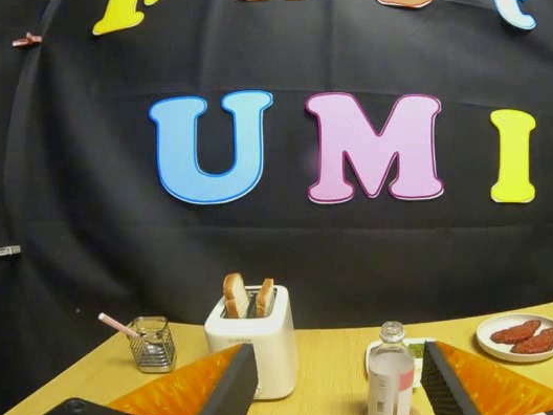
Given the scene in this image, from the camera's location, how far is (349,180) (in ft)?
2.61

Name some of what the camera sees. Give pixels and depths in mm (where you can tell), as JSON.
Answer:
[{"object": "white plate", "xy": [522, 339], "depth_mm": 506}, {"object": "clear glass cup", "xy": [154, 342]}, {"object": "bottle", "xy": [391, 376], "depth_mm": 344}, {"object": "white toaster", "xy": [274, 359], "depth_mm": 445}]

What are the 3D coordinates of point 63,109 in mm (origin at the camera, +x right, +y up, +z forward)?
(-627, 308, 805)

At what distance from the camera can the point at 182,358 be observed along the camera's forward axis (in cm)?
63.1

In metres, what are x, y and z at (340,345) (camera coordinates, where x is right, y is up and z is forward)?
(0.114, -0.307, 0.607)

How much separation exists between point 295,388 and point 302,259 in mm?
385

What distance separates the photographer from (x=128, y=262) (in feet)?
2.68

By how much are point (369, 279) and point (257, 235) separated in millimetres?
300

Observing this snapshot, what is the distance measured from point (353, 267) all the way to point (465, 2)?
0.99m

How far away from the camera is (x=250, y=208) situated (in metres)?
0.81

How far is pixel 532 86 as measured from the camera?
2.541 feet

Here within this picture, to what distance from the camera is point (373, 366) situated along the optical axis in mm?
359

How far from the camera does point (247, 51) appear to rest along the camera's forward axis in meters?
0.80

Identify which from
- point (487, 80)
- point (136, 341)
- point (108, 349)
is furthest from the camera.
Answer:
point (487, 80)

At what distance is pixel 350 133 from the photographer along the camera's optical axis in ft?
2.59

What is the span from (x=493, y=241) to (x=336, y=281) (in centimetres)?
45.6

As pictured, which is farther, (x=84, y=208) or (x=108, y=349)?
(x=84, y=208)
